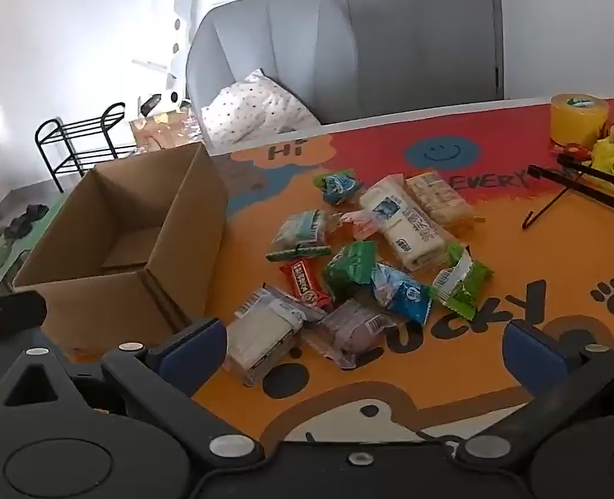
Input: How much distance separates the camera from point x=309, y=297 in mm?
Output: Around 365 mm
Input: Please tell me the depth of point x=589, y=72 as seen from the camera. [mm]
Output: Around 1013 mm
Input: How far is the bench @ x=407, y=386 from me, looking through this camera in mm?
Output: Around 296 mm
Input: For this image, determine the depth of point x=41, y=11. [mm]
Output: Around 1783 mm
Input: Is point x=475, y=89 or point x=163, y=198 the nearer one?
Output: Point x=163, y=198
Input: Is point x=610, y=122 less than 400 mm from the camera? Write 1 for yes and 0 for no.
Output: 0
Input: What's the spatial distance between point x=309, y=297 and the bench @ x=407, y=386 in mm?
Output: Around 113 mm
